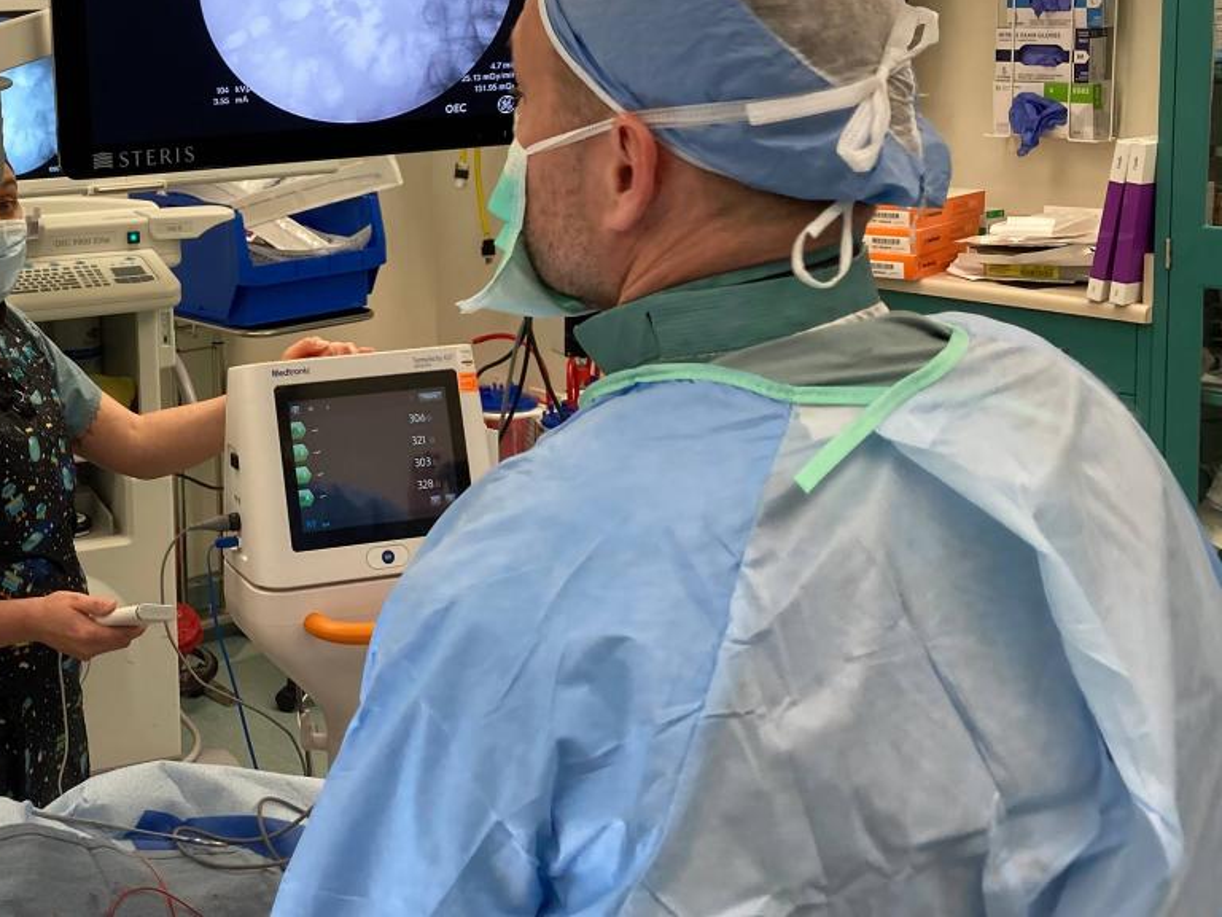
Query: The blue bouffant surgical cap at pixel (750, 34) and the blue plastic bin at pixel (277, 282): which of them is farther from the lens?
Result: blue plastic bin
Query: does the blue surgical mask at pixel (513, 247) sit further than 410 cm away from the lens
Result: No
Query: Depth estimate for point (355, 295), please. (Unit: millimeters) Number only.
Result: 3993
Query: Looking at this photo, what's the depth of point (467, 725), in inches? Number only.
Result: 67.9
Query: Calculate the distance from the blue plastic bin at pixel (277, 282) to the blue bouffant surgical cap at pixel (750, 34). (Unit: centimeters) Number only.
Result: 209.0
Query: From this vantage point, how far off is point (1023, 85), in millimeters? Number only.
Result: 3947
